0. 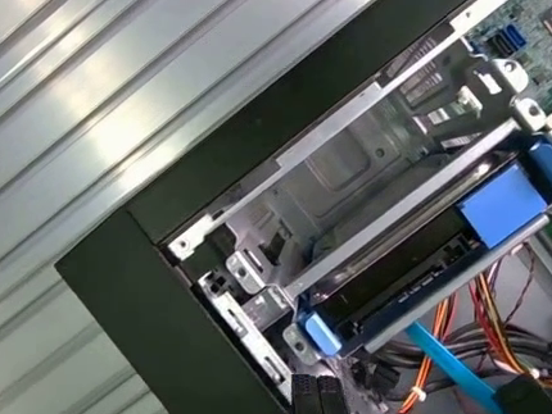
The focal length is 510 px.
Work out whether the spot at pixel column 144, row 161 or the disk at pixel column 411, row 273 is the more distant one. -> the spot at pixel column 144, row 161
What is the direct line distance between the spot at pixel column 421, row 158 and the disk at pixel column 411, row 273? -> 14.8 cm
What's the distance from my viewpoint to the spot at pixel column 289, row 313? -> 20.2 cm
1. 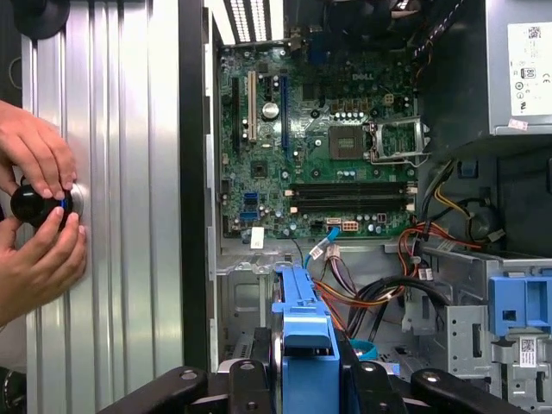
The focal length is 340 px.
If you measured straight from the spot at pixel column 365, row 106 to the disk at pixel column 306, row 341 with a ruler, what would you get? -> 36.0 cm
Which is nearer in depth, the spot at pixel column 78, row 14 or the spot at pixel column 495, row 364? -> the spot at pixel column 495, row 364
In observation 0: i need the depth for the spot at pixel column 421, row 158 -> 32.6 cm
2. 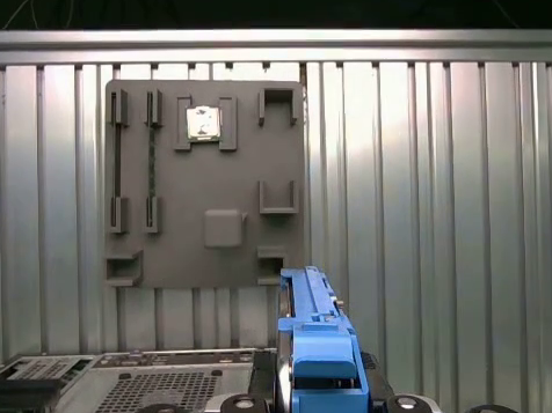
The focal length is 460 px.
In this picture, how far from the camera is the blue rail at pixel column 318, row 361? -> 12.7 cm
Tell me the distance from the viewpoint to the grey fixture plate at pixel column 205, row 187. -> 48.2 cm
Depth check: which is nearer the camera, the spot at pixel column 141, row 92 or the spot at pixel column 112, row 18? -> the spot at pixel column 141, row 92
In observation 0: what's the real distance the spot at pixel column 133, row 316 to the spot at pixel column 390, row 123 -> 22.2 cm
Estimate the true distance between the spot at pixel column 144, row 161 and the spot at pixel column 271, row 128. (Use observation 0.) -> 20.8 cm
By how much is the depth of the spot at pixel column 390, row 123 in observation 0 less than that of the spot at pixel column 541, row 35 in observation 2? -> 15.8 cm
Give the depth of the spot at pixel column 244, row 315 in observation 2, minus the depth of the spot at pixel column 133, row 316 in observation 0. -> 30.7 cm
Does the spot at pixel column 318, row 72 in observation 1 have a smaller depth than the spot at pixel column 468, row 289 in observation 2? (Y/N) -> Y
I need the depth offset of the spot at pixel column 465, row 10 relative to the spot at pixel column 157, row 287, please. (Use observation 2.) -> 85.1 cm
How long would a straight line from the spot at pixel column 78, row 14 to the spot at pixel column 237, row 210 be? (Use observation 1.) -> 34.6 cm
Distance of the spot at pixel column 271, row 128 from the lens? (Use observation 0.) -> 17.5 cm
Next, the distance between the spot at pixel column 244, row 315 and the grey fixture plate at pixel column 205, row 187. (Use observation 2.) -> 14.2 cm
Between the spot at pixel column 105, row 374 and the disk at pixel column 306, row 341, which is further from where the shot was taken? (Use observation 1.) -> the spot at pixel column 105, row 374
